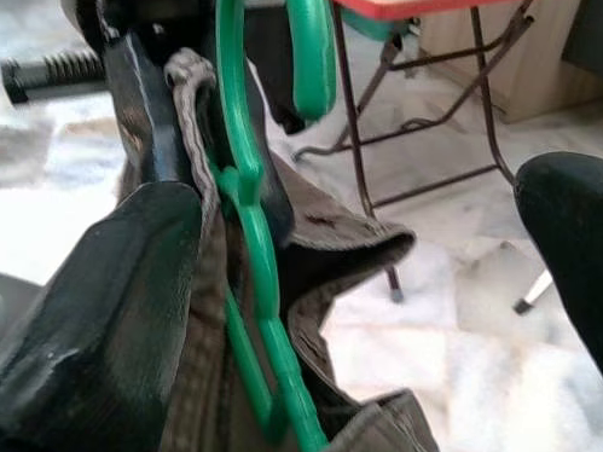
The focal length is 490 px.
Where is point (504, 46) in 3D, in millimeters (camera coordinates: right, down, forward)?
(458, -404, 1063)

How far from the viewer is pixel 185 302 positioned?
0.084 metres

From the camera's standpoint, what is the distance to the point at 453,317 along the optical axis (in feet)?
3.444

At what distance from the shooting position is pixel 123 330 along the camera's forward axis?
6.3cm

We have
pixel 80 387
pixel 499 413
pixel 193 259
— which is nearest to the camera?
pixel 80 387

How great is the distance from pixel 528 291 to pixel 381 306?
346 millimetres

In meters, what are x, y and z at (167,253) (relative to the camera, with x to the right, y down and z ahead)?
(-0.020, 0.004, 0.075)

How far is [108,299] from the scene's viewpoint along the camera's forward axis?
62 mm

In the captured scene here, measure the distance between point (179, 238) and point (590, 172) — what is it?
7.0 centimetres

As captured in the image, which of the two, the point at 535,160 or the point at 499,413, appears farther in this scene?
the point at 499,413

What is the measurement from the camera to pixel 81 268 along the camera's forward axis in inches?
2.60

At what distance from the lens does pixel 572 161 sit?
0.088m

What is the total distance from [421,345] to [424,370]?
2.27 inches

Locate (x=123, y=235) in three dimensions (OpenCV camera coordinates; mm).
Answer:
(-26, 1, 72)

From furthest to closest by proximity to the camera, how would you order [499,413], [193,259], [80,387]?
[499,413]
[193,259]
[80,387]

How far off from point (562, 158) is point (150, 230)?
0.076m

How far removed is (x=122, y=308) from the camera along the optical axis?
0.062m

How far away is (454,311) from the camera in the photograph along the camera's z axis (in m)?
1.062

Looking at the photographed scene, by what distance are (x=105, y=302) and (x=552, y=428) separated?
3.334 feet

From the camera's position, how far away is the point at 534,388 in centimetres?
93.2

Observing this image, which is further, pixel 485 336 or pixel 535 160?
pixel 485 336

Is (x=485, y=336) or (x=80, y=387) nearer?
(x=80, y=387)

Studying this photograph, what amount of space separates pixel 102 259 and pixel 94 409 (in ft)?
0.065
